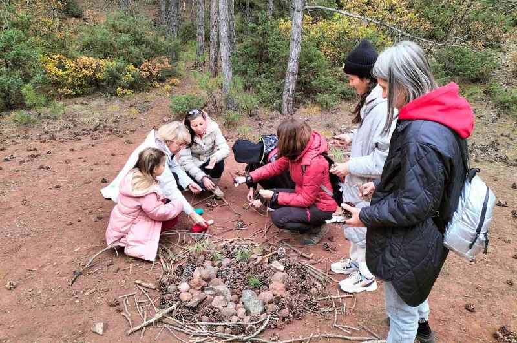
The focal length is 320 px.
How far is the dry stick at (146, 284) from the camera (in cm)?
316.8
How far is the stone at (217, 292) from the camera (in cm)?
304.9
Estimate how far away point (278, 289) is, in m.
3.148
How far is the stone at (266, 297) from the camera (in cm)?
303.3
